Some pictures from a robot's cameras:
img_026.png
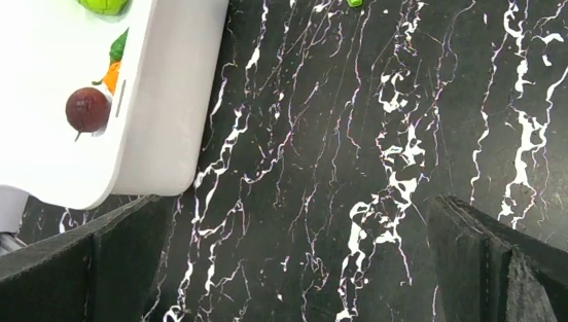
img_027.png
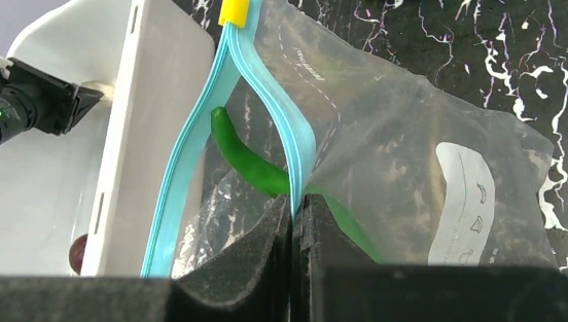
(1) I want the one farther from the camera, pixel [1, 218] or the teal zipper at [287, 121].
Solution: Pixel [1, 218], it's more distant.
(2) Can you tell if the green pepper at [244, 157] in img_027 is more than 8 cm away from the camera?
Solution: yes
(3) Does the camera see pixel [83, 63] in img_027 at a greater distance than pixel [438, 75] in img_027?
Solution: yes
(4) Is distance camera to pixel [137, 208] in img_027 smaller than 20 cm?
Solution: no
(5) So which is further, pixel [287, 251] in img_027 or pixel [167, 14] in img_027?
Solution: The farther one is pixel [167, 14] in img_027.
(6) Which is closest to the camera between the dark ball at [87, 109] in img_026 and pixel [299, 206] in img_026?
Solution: Pixel [299, 206] in img_026, it seems.
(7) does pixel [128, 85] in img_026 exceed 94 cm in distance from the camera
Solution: no
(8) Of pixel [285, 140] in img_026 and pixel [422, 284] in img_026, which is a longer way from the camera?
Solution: Pixel [285, 140] in img_026 is further.
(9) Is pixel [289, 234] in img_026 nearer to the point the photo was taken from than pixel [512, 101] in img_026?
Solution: no
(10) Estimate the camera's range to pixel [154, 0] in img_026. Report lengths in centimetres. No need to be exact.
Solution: The depth is 43 cm.
